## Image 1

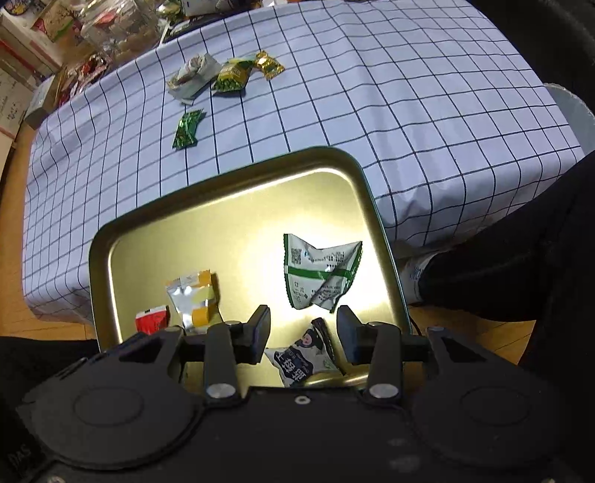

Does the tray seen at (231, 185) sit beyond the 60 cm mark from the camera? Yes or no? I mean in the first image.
No
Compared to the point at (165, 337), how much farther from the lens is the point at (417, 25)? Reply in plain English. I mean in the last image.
The camera's distance to the point at (417, 25) is greater than its distance to the point at (165, 337) by 22.4 cm.
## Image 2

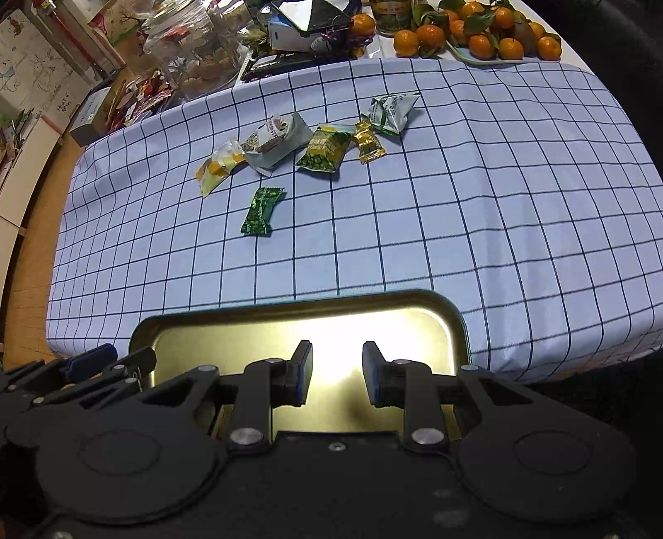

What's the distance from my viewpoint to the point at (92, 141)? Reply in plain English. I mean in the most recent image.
The image puts the point at (92, 141) at a depth of 46.1 cm.
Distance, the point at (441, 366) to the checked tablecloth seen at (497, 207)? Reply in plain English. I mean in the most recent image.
Going straight from the point at (441, 366) to the checked tablecloth seen at (497, 207) covers 15.9 cm.
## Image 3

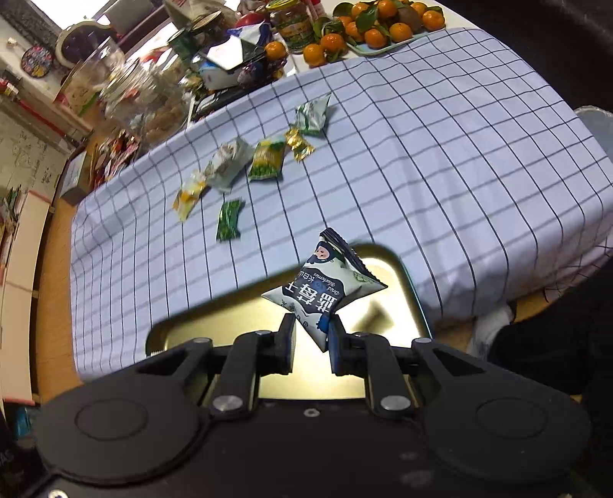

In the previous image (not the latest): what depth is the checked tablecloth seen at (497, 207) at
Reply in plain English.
The checked tablecloth seen at (497, 207) has a depth from the camera of 26.5 cm.
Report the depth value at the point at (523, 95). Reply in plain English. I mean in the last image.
Along the camera's viewing axis, the point at (523, 95) is 27.9 cm out.
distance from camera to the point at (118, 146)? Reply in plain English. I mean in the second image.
In camera coordinates, the point at (118, 146) has a depth of 38.4 cm.
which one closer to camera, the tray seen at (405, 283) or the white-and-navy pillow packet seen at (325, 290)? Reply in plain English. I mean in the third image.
Of the tray seen at (405, 283) and the white-and-navy pillow packet seen at (325, 290), the one in front from the camera's view is the white-and-navy pillow packet.
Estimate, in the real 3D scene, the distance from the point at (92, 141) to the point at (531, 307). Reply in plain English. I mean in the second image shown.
The 3D distance between the point at (92, 141) and the point at (531, 307) comes to 78.4 cm.
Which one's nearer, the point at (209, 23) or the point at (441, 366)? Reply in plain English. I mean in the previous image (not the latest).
Looking at the point at (209, 23) and the point at (441, 366), the camera sits closer to the point at (441, 366).
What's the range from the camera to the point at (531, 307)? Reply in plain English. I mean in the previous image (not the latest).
Looking through the camera, the point at (531, 307) is about 22.8 cm away.
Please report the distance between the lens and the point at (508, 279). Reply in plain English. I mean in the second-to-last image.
The point at (508, 279) sits 24.1 cm from the camera.
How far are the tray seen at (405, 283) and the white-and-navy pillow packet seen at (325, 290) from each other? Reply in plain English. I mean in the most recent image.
The Euclidean distance from the tray seen at (405, 283) to the white-and-navy pillow packet seen at (325, 290) measures 14.4 cm.
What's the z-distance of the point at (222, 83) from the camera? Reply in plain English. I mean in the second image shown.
The depth of the point at (222, 83) is 42.2 cm.
